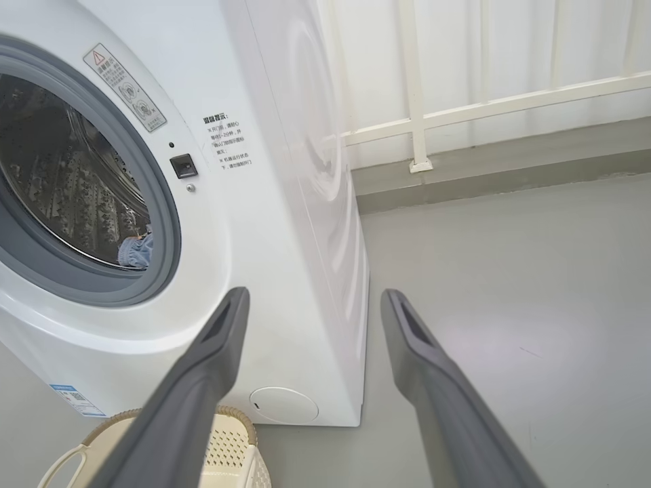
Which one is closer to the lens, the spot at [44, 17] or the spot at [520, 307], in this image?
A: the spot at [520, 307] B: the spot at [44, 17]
B
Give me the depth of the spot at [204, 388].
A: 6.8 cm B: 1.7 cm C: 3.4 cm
A
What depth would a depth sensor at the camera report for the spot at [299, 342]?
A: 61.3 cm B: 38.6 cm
B
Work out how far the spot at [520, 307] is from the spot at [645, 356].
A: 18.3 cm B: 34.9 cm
A
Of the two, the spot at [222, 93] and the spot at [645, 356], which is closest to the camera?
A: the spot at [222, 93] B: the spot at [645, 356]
A
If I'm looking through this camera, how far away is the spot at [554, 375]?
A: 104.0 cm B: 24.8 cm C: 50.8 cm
C
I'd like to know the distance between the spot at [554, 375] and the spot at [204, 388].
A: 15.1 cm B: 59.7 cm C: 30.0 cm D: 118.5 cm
B
